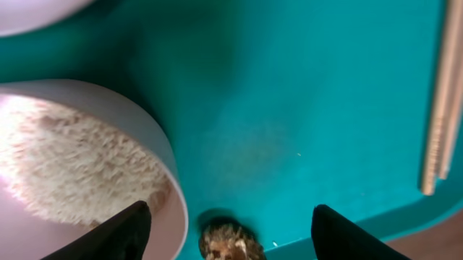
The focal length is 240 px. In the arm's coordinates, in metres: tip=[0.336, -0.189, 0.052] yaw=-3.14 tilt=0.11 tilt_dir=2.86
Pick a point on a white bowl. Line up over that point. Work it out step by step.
White bowl: at (32, 237)
Spot straight below the gripper: (221, 142)
Offset right in the picture ~ -0.111 m
Offset up in the picture ~ -0.044 m
Picture right, in the arm's axes = (cos(yaw), sin(yaw)) = (cos(-3.14), sin(-3.14)) = (-1.000, -0.002)
Picture up, in the arm's axes = (-sin(yaw), cos(yaw)) = (0.002, -1.000)
Move = offset right * picture right + offset up * picture up = -0.111 * (-1.000, -0.002) + (-0.044) * (0.002, -1.000) = (0.111, 0.044) m
New position = tip + move = (0.336, -0.189) + (0.111, 0.044) = (0.447, -0.145) m
Length of the move = sqrt(0.111**2 + 0.044**2) = 0.119 m
Lined up before the move (within 0.02 m)? 0.119 >= 0.02, so no
